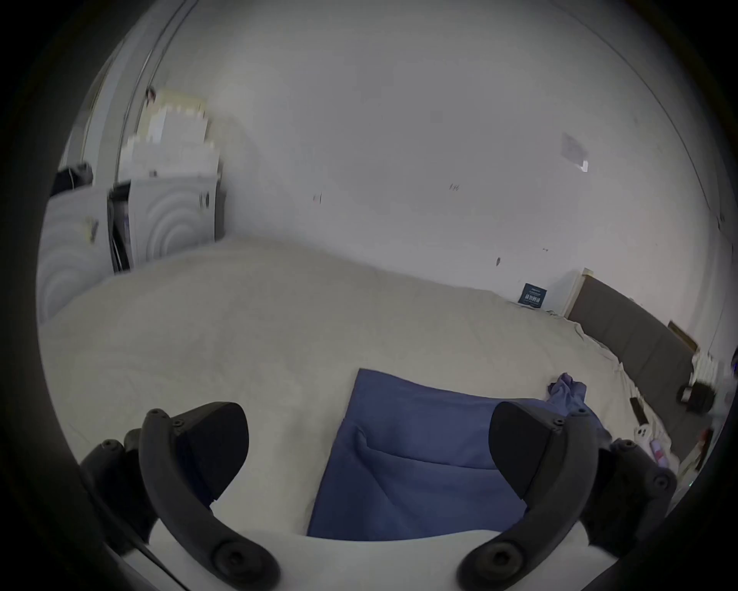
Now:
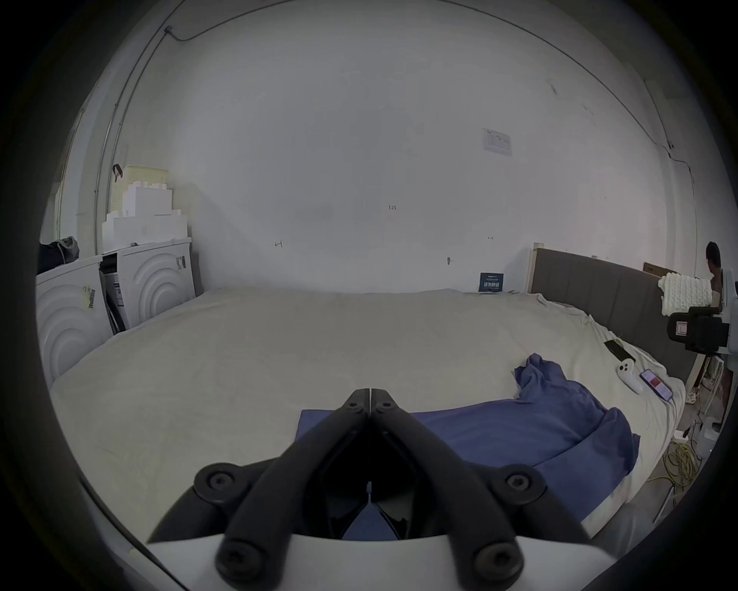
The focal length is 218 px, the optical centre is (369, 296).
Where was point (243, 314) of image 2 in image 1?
[262, 272]
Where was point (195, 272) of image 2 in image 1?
[219, 213]
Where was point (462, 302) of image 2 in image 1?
[502, 309]
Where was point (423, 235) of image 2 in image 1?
[478, 226]
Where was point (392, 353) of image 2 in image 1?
[434, 362]
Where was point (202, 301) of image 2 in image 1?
[220, 248]
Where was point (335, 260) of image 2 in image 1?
[377, 230]
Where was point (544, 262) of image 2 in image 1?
[590, 291]
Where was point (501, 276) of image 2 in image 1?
[543, 292]
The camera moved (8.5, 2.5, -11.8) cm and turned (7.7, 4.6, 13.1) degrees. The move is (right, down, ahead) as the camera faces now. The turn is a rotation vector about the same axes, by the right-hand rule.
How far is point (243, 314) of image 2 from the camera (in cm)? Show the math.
Match in image 1: (262, 272)
Lens distortion: too large to triangulate
Depth by eye: about 76.5 cm
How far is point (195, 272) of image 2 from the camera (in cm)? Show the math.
Match in image 1: (219, 213)
Lens distortion: too large to triangulate
Depth by eye: about 118.0 cm
